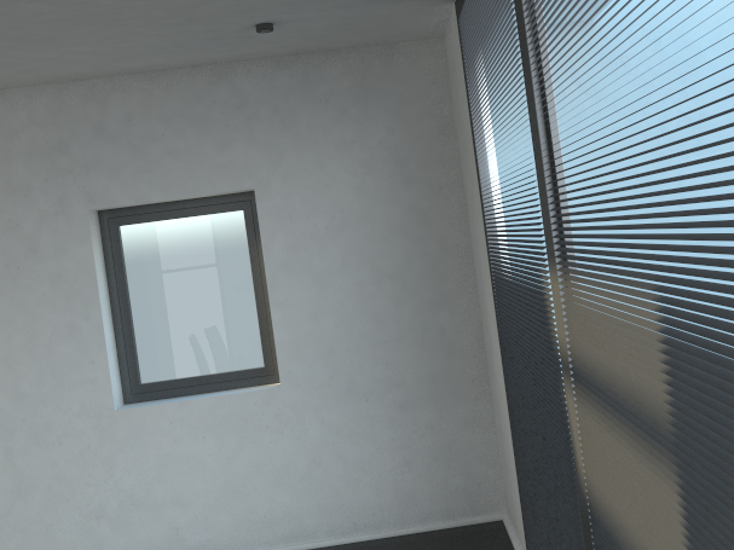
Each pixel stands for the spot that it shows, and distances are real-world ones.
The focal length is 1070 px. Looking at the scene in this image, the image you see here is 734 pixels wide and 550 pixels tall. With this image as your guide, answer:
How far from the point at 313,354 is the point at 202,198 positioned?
109 cm

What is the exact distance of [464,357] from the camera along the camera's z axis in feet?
19.6

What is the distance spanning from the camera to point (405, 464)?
5.99m

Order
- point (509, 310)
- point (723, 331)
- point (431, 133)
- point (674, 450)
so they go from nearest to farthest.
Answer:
1. point (723, 331)
2. point (674, 450)
3. point (509, 310)
4. point (431, 133)

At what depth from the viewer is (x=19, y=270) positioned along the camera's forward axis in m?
5.99

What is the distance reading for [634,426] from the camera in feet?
7.33

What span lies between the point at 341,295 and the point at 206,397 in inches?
36.5

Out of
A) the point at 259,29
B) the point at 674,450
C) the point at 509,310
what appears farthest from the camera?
the point at 259,29

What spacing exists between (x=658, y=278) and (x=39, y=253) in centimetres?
472

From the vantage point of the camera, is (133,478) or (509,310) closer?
(509,310)

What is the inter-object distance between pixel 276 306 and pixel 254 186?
667mm

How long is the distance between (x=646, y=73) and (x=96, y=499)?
4.87 meters

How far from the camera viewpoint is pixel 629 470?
2.32 meters

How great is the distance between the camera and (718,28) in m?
1.43

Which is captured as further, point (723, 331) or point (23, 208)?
point (23, 208)

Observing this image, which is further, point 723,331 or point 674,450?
point 674,450

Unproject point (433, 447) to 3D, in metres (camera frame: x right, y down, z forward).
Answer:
(0.37, 0.96, 5.98)

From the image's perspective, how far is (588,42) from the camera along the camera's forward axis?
2.29 meters

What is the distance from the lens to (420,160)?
233 inches

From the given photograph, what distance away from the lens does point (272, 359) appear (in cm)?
618

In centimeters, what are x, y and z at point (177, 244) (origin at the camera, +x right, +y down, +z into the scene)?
(-107, -17, 618)

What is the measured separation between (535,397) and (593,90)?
5.88 ft

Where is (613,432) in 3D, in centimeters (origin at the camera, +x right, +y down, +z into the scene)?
(57, 37, 247)
